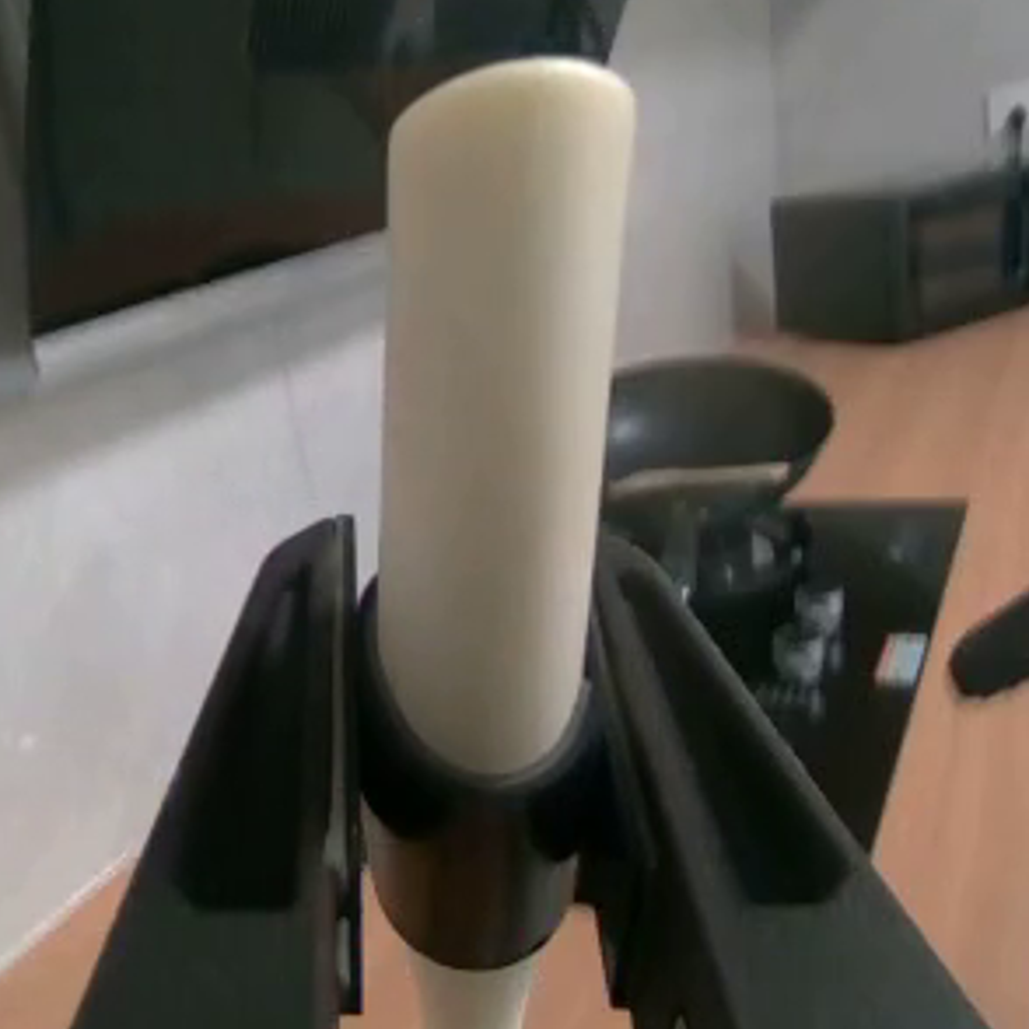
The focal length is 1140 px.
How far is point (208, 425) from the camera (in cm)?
85.1
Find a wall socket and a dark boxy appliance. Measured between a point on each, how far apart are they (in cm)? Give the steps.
Wall socket: at (1009, 99), depth ≈ 161.8 cm
Dark boxy appliance: at (929, 246), depth ≈ 149.7 cm
Difference across the image ≈ 31.5 cm
Depth difference = 161.8 - 149.7 = 12.1 cm
Straight-line distance = √(difference across the image² + depth difference²) = √(31.5² + 12.1²) = 33.7 cm
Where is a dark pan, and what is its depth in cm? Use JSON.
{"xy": [712, 418], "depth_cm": 114.0}
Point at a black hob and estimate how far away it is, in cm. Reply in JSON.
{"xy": [852, 642], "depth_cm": 91.0}
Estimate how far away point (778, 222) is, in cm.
163.9
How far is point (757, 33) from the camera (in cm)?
173.0
